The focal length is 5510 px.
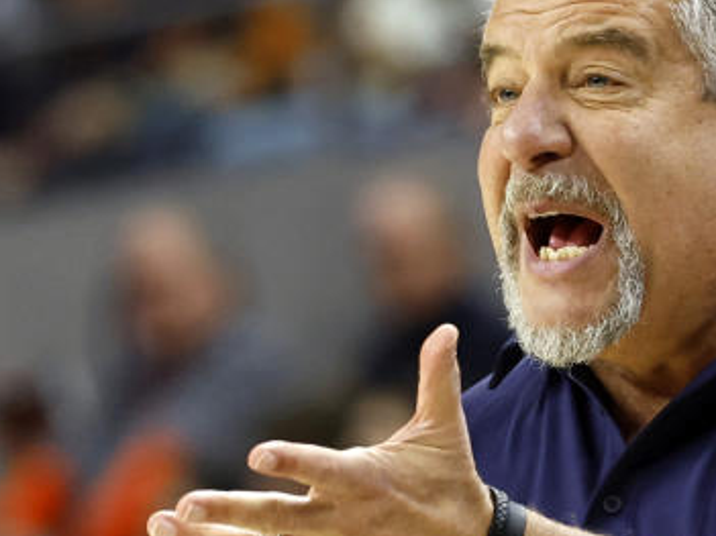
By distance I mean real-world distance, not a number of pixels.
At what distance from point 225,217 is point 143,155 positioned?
0.56 meters

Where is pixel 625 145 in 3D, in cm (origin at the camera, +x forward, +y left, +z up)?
(467, -23, 10)

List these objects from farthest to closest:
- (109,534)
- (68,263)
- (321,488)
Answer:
1. (68,263)
2. (109,534)
3. (321,488)

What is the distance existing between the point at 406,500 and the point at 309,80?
1281 centimetres

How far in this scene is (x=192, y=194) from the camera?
17.0 m

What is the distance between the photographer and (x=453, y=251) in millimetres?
14521

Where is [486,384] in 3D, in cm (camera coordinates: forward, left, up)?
(528, -12, -11)

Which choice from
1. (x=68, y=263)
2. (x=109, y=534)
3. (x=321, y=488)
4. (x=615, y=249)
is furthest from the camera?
(x=68, y=263)

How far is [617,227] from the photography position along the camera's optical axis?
4.69m

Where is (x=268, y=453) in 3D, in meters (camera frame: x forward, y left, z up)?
(3.67, 0.06, -0.12)

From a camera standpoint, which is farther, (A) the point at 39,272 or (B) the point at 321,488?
(A) the point at 39,272

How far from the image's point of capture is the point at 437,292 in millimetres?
14401

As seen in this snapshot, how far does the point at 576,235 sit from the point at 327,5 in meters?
11.4

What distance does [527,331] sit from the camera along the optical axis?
479cm

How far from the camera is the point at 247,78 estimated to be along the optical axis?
16886mm

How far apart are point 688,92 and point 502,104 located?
0.25 metres

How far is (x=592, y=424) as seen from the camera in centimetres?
493

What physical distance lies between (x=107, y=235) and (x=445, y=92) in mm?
2064

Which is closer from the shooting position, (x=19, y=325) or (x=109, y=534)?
(x=109, y=534)

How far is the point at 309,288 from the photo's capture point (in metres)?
16.5

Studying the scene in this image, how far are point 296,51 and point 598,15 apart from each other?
11875 millimetres

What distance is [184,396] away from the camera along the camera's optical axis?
1517 cm

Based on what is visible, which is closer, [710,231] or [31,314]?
[710,231]
